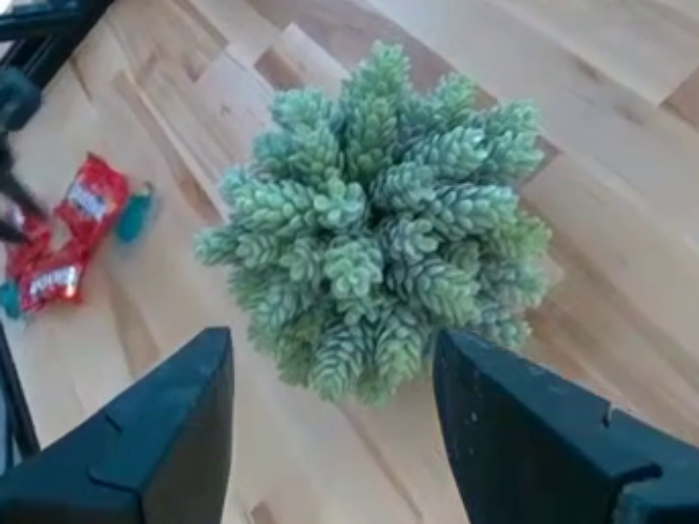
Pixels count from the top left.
Query: Which is the far one, the surface at column 667, row 45 or the red candies at column 70, row 231?
Result: The red candies at column 70, row 231.
Query: Determine whether the surface at column 288, row 98 is located at a distance greater than 16 cm from the camera. (Y/N)
Result: Y.
Query: Depth reading at the surface at column 231, row 262?
Result: 27.6 cm.
Query: Is the surface at column 265, row 23 nearer the camera than the surface at column 596, row 467, or is it the reverse?
Result: The surface at column 596, row 467.
Query: depth of the surface at column 583, row 178
Result: 34.7 cm.
Query: How far apart, point to point, are the red candies at column 70, row 231 and the surface at column 667, row 45?
Result: 44.1 cm.
Query: What's the camera depth reading for the surface at column 125, row 92?
Result: 56.4 cm.
